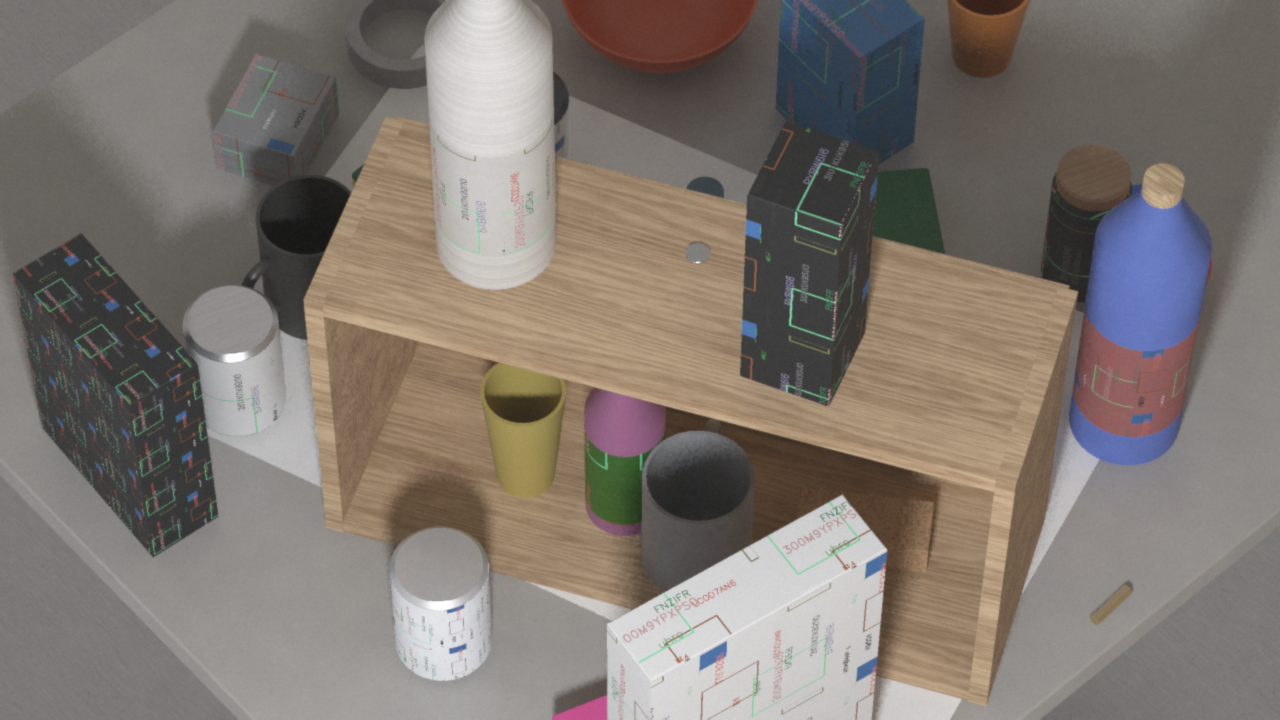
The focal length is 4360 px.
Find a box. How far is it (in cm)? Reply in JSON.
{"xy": [117, 394], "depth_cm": 322.3}
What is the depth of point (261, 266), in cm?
342.5
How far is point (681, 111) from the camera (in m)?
3.64
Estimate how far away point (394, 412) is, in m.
3.44
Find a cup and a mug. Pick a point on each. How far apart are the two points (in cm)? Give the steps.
Cup: pixel (523, 427), depth ≈ 330.1 cm
Mug: pixel (694, 504), depth ≈ 338.1 cm
Difference across the image ≈ 14.4 cm
Depth difference = 338.1 - 330.1 = 8.0 cm
Straight-line distance = sqrt(difference across the image^2 + depth difference^2) = sqrt(14.4^2 + 8.0^2) = 16.5 cm
